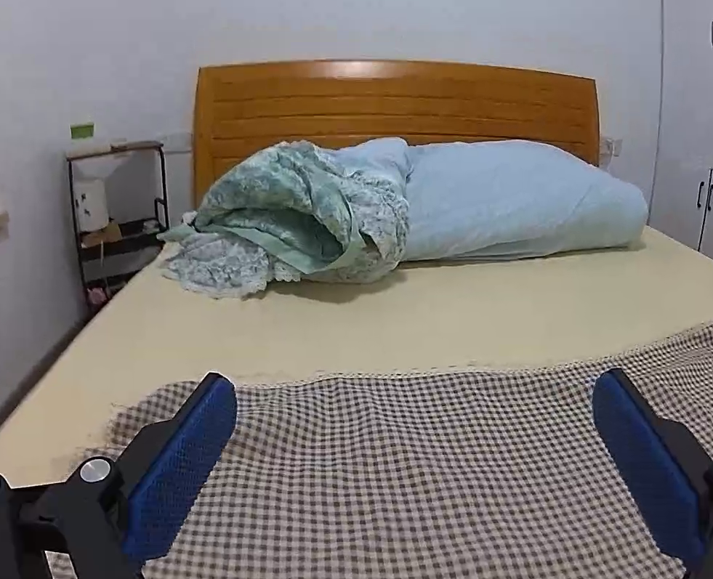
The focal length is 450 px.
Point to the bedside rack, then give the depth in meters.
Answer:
(118, 214), 1.579 meters

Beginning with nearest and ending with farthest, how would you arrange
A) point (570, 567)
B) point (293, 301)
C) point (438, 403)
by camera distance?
point (570, 567), point (438, 403), point (293, 301)

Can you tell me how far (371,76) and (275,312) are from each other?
1153 mm

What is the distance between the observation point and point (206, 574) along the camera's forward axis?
1.175ft

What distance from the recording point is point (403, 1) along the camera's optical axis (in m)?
1.590

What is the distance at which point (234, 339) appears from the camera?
32.62 inches

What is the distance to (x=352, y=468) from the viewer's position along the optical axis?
517 millimetres

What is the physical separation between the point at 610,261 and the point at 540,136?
828mm

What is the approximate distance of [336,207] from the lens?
0.930 metres

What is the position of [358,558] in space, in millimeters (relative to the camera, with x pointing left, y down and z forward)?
(5, 265, 389)

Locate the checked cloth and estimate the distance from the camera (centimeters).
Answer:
(419, 490), 47.9 centimeters

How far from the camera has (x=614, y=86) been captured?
1.795 metres

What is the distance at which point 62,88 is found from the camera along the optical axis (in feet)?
4.491

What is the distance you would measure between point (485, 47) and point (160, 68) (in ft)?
4.556

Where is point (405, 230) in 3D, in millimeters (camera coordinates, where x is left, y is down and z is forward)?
(-113, -135, 1033)

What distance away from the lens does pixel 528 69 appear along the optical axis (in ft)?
5.703

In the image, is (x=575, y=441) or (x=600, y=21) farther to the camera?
(x=600, y=21)

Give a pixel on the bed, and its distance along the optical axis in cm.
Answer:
(492, 301), 97.4 cm

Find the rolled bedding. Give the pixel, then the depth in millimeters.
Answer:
(310, 214), 975 millimeters

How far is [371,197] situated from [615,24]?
1.779 metres
